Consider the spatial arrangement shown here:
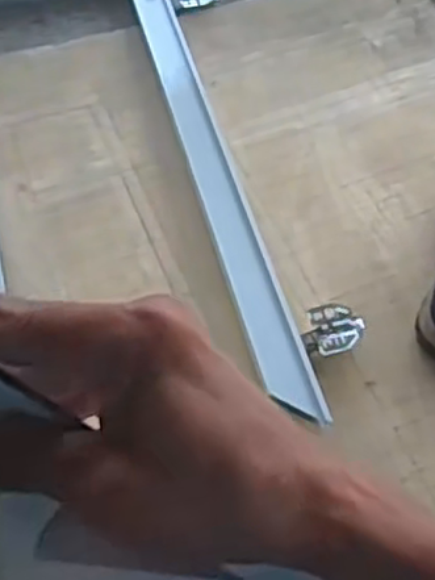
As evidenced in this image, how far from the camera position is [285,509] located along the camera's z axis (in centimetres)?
26.2

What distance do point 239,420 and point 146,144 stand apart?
81.7 centimetres

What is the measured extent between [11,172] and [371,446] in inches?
20.18

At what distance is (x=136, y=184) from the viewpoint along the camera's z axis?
101.1 cm

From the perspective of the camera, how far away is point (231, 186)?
964 mm

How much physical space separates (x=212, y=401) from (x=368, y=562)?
7.0cm

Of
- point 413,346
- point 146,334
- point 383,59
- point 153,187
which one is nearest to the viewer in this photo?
point 146,334

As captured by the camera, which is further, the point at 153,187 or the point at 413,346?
the point at 153,187

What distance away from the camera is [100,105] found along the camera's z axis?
1078mm

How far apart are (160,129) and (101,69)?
0.135m

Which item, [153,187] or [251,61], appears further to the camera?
[251,61]

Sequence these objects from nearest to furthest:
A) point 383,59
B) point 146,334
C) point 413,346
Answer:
point 146,334 < point 413,346 < point 383,59

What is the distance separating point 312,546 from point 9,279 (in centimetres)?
71.2

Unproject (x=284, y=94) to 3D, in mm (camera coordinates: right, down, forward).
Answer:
(86, -252, 1085)

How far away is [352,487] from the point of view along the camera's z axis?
0.897ft

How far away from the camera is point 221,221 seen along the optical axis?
944 millimetres

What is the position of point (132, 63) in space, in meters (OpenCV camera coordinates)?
(-0.114, -0.298, 1.115)

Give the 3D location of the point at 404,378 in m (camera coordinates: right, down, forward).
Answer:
(0.186, 0.086, 0.870)

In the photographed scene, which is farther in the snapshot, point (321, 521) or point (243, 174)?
point (243, 174)

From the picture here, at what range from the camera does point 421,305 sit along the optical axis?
0.896m

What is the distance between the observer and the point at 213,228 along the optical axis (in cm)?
94.3

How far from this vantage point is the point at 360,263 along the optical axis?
3.117 feet

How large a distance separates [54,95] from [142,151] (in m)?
0.147
